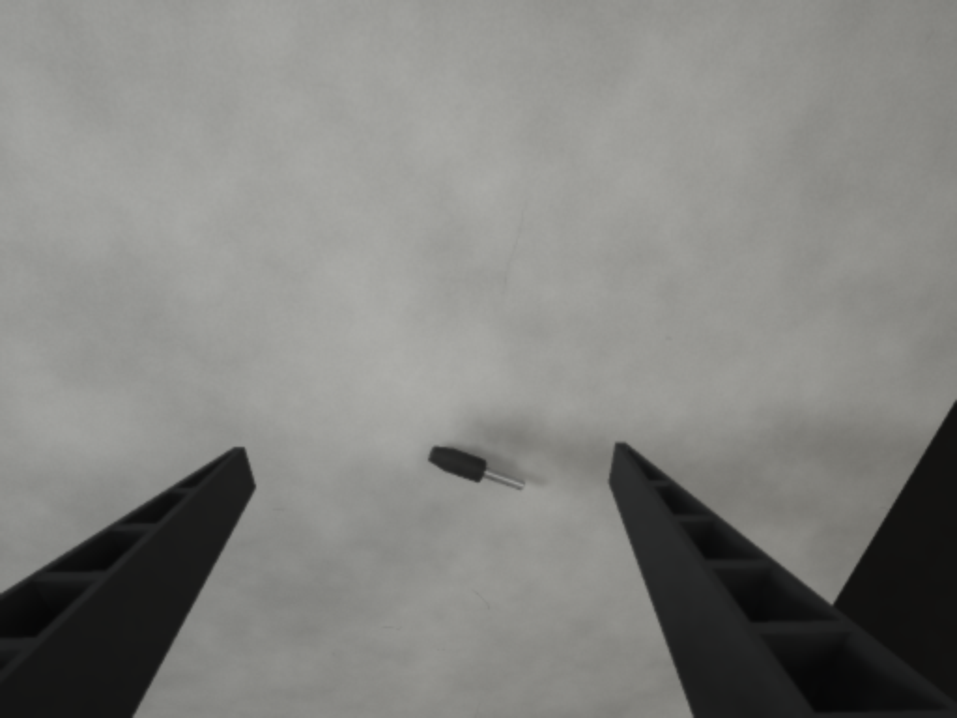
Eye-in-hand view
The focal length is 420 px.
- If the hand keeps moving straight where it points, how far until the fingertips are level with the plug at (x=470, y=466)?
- 3.3 cm along the approach axis.
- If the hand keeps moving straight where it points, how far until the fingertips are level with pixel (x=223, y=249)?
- 3.9 cm along the approach axis.
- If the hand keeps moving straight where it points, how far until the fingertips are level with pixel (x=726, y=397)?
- 4.4 cm along the approach axis.
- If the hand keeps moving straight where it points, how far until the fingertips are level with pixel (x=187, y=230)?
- 3.9 cm along the approach axis.
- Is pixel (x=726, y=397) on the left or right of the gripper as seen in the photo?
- Confirmed: right.
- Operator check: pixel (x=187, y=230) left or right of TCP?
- Left, as far as I can tell.
